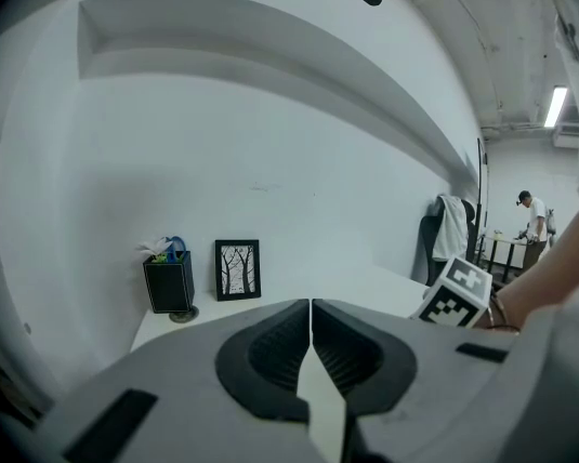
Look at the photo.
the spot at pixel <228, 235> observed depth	42cm
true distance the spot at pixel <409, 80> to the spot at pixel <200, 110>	75cm
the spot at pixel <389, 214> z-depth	68cm
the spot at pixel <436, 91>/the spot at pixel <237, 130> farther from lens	the spot at pixel <436, 91>
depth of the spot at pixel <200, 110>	33cm
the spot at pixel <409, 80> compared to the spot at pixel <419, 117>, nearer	the spot at pixel <409, 80>
